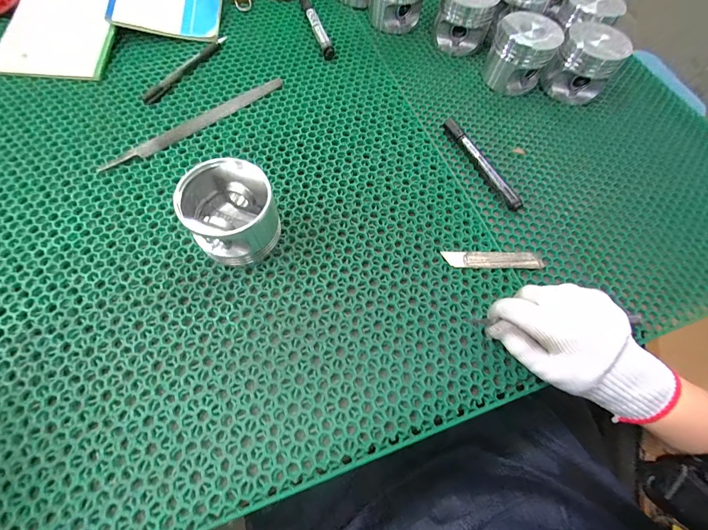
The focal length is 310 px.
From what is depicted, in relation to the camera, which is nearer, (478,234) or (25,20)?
(478,234)

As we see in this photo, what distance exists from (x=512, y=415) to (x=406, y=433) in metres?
0.243

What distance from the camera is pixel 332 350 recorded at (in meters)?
0.288

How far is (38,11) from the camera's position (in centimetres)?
42.5

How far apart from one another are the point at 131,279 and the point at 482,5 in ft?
1.821

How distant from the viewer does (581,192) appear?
37.9 cm

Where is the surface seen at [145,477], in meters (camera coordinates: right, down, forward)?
(-0.161, 0.164, 0.242)

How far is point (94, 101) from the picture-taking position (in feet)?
1.289

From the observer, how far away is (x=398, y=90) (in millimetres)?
430

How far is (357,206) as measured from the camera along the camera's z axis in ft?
1.150

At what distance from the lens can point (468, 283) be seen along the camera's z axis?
1.053ft

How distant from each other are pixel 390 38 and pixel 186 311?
48.2 cm

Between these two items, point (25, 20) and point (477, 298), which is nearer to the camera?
point (477, 298)

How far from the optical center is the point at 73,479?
239 mm

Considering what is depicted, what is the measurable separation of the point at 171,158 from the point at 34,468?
308mm

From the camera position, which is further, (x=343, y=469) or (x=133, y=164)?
(x=133, y=164)

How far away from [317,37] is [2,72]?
0.408m

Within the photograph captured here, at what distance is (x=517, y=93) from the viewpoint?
44.4cm

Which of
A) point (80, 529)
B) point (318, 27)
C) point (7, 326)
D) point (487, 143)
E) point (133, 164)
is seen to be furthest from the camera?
point (318, 27)

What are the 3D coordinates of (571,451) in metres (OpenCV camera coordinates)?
(0.274, 0.235, 0.395)

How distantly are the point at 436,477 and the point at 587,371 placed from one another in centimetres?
24.5

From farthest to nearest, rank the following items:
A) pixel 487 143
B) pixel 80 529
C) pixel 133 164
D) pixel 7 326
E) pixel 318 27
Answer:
pixel 318 27, pixel 487 143, pixel 133 164, pixel 7 326, pixel 80 529

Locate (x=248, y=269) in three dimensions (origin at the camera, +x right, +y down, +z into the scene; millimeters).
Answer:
(-105, 5, 315)
